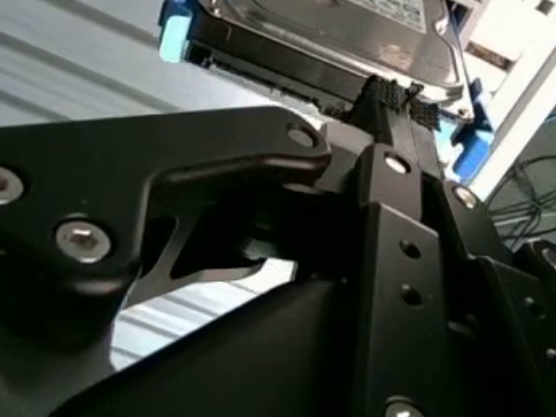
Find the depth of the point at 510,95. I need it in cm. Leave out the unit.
36.4
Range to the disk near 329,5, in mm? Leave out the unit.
231
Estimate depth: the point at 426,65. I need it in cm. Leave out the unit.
22.2
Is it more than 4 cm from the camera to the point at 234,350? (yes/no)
yes
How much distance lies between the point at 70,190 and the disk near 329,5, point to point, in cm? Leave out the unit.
17.3
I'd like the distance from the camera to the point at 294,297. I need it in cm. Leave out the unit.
8.7
